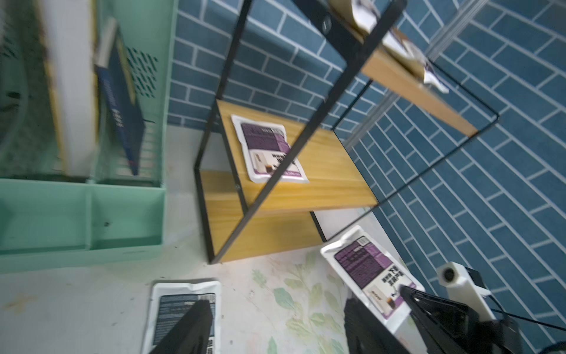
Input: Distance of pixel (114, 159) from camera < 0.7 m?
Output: Yes
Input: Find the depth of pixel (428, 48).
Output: 0.609 m
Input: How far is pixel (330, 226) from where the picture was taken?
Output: 0.560 m
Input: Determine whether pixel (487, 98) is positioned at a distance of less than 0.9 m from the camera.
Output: Yes
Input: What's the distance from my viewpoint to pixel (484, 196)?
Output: 0.522 m
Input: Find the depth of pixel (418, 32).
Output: 0.561 m
